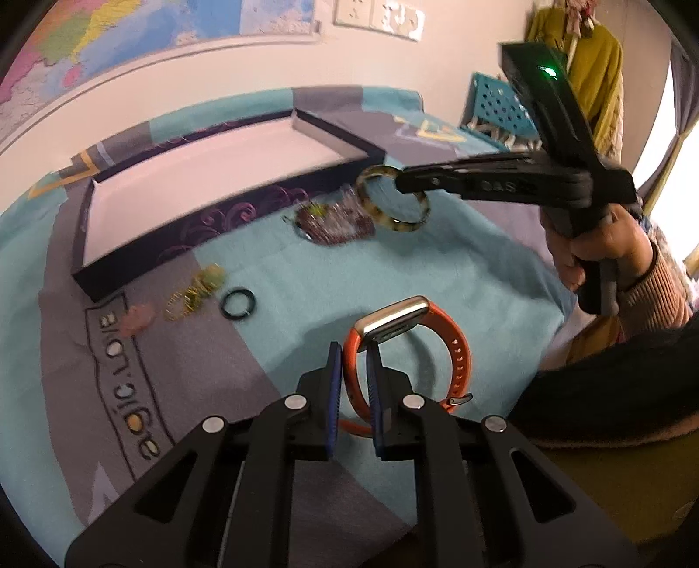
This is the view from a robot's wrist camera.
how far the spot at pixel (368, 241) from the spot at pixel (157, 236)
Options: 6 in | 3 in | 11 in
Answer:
6 in
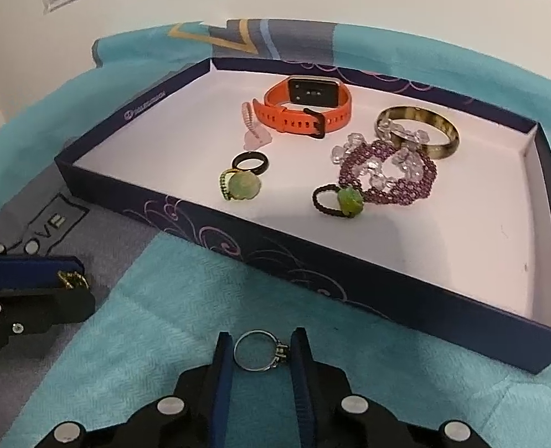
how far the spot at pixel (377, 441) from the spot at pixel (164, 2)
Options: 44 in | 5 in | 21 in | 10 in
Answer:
21 in
